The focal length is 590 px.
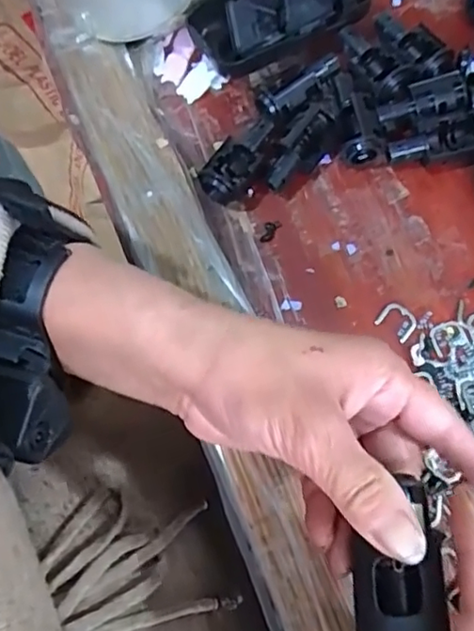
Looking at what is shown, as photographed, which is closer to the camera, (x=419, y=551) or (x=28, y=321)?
(x=419, y=551)

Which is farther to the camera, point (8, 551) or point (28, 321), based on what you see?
point (28, 321)

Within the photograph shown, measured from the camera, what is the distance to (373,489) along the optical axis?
0.191 meters

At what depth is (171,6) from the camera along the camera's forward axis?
0.330 meters

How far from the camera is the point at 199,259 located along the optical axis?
31.2cm

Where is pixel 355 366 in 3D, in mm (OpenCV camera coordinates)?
(43, 17, 210)

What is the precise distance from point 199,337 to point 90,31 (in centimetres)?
23.6

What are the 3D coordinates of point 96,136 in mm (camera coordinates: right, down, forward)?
(-78, -102, 337)

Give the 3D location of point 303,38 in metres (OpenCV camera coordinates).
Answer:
(0.040, -0.167, 0.347)

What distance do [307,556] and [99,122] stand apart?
0.253 meters

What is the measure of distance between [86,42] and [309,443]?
0.942ft

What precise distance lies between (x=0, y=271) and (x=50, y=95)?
72.9 centimetres

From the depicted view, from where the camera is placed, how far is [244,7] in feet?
1.159

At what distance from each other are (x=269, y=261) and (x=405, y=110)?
0.386 ft

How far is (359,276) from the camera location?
321mm

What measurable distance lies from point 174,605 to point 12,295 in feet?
0.478

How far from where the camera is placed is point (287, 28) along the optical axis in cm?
36.1

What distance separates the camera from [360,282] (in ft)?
1.049

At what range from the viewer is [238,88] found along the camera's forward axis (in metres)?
0.359

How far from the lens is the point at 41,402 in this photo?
231 millimetres
